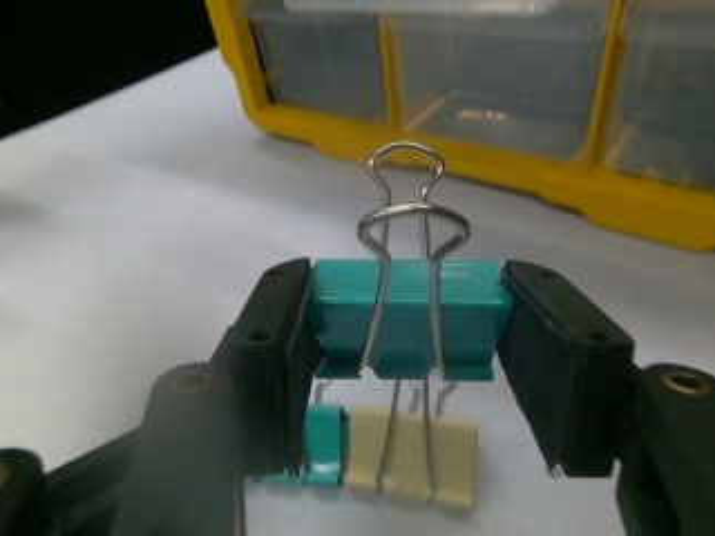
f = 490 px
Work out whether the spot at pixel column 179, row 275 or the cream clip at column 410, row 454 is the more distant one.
The spot at pixel column 179, row 275 is the more distant one.
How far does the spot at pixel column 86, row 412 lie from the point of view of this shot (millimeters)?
I'd say 206 mm.
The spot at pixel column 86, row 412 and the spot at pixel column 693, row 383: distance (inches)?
approx 8.6 in
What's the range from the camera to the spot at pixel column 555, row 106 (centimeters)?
Looks like 24.1 cm.
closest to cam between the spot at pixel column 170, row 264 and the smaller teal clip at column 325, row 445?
It's the smaller teal clip at column 325, row 445.
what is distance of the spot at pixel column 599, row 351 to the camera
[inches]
That's 2.6 in.
